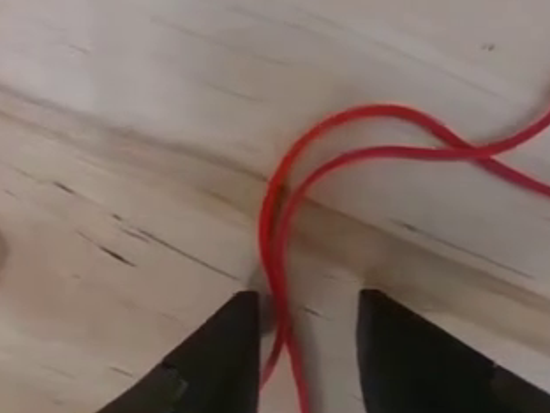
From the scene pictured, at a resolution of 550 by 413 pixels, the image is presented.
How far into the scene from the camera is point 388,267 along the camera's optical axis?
0.095 metres

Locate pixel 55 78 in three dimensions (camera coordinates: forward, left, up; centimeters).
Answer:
(9.1, 3.5, 2.0)

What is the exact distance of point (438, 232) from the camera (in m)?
0.094

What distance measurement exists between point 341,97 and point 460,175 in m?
0.023

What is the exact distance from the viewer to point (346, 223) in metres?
0.094

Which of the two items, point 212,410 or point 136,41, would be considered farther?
point 136,41

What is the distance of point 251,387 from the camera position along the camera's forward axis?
86mm

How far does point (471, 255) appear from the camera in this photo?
94 mm

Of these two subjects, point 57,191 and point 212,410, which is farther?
point 57,191

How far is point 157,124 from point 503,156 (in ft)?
0.183

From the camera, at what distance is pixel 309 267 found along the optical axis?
0.311 feet

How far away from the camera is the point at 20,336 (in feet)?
0.317

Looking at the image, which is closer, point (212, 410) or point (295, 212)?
point (212, 410)

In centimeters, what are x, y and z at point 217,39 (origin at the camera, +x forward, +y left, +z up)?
(9.0, 0.9, 2.6)

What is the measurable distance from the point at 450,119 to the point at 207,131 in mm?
39

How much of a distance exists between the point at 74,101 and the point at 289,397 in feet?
0.200

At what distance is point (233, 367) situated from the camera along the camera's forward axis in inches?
2.89

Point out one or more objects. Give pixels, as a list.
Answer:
- red rubber band (494,147)
